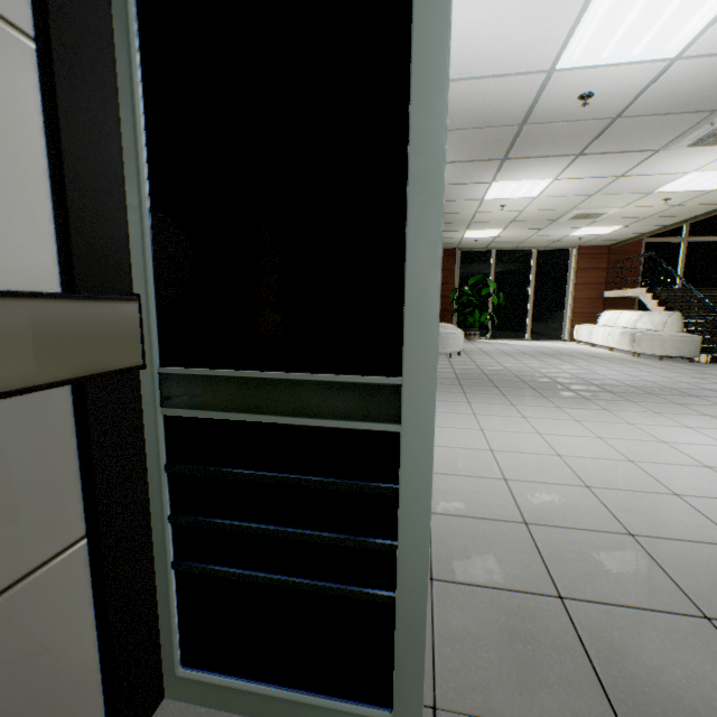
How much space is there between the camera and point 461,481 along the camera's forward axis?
7.73ft

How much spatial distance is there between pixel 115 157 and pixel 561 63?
399 centimetres

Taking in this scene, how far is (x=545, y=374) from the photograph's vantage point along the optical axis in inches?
245

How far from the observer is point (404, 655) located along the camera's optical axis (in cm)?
88

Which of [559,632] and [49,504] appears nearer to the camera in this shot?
[49,504]

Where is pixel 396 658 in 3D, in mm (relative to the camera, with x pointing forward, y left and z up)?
(885, -93, -740)

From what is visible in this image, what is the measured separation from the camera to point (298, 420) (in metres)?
0.86

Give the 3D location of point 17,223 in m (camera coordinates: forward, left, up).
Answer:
(0.65, 0.62, 0.25)

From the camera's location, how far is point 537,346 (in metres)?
10.9

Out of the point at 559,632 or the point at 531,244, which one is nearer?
the point at 559,632

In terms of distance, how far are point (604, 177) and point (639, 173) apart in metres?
0.46

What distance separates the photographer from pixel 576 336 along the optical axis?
466 inches

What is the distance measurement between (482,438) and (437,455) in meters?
0.60

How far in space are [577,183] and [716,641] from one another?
6.88 meters

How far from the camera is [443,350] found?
7980mm

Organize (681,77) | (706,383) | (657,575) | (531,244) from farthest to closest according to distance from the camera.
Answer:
1. (531,244)
2. (706,383)
3. (681,77)
4. (657,575)

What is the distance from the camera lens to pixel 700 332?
845 centimetres

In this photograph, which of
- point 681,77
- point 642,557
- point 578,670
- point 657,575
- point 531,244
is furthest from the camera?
point 531,244

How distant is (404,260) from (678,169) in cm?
735

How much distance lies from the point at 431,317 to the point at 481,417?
3272 mm

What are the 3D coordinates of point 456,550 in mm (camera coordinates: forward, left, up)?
(1682, -460, -901)

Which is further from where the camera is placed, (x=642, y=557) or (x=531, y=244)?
(x=531, y=244)

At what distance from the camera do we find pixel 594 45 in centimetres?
297
